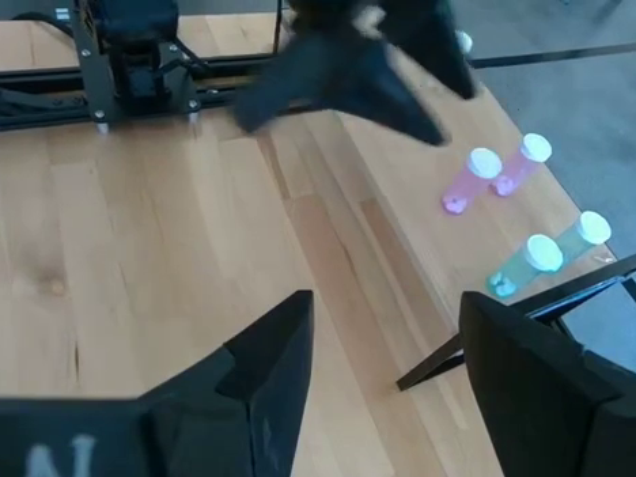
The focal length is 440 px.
How far off are the gripper fingertips from the pale round bottle cap @ (x=544, y=257)? Tell me briefly.
Around 24.8 cm, I'd say.
How far off are the gripper fingertips from the pink bottle @ (x=481, y=170)? Tell me briefly.
Around 26.9 cm, I'd say.
